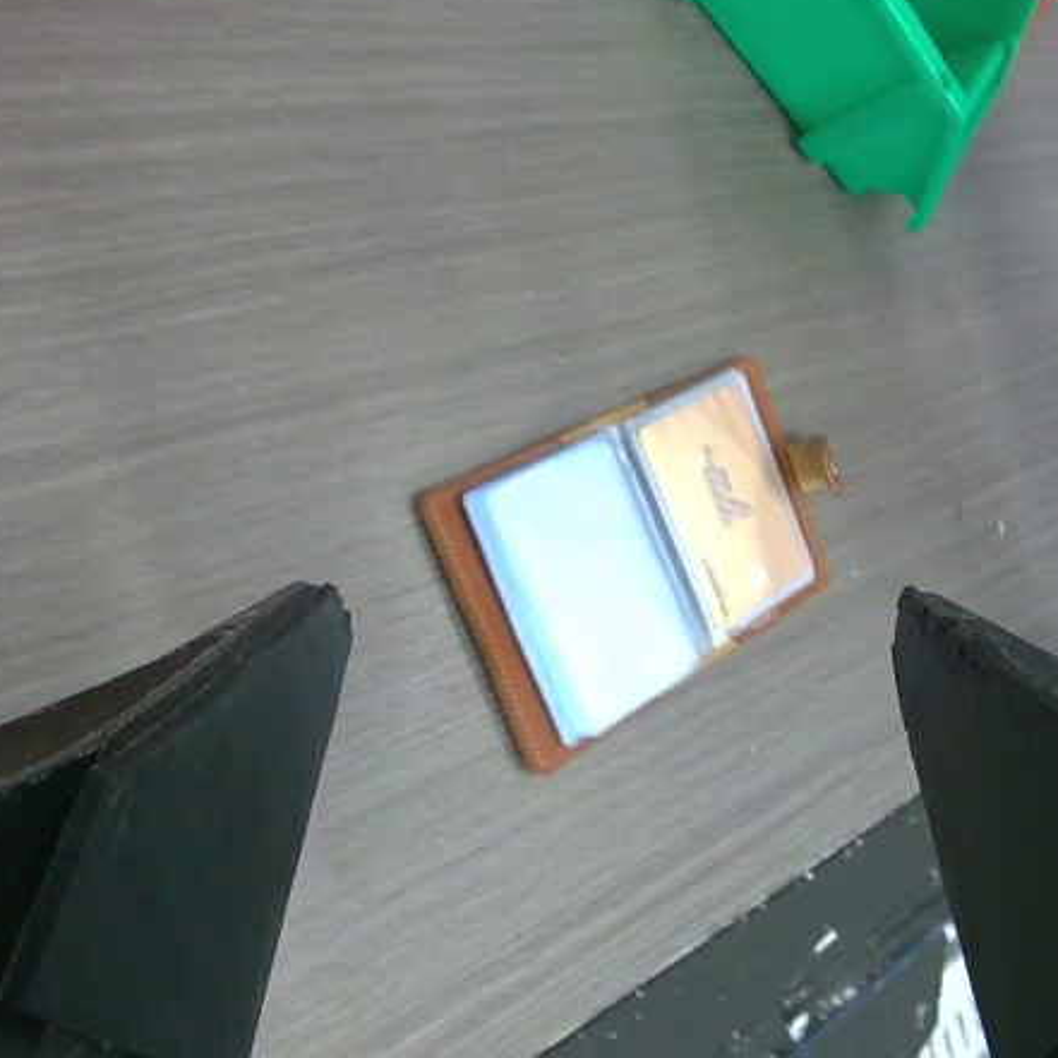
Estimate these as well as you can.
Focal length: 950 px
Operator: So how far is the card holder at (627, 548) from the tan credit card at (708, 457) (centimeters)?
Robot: Best guess: 5.2 cm.
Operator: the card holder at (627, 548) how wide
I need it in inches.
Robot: I'd say 4.0 in.
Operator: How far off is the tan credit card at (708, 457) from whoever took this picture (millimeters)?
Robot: Looks like 367 mm.
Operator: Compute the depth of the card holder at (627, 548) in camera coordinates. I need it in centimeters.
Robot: 34.2 cm, roughly.
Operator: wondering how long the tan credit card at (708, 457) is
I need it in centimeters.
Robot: I make the tan credit card at (708, 457) about 8.8 cm.
